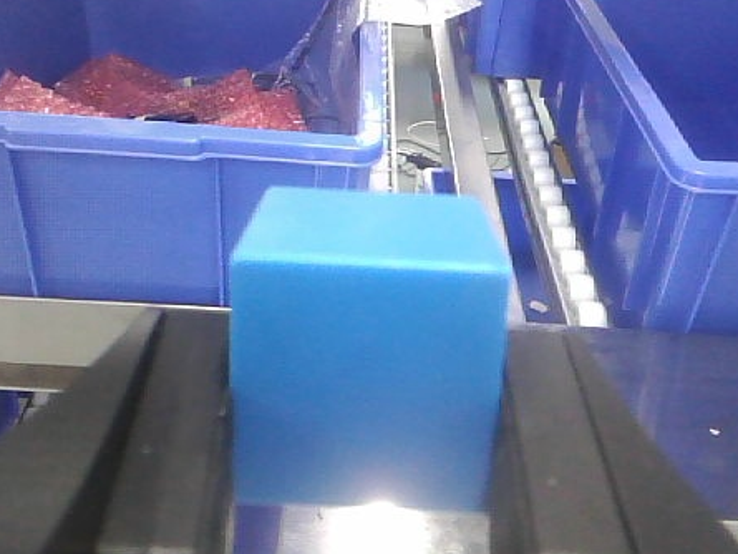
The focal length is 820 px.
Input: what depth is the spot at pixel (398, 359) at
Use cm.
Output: about 10.1 cm
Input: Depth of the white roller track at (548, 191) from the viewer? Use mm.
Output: about 819 mm
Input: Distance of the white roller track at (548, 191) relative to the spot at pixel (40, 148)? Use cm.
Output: about 49.8 cm
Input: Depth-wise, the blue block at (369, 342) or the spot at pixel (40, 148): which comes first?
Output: the blue block at (369, 342)
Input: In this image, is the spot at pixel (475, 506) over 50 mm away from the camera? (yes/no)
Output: yes
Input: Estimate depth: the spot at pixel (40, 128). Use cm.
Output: about 49.8 cm
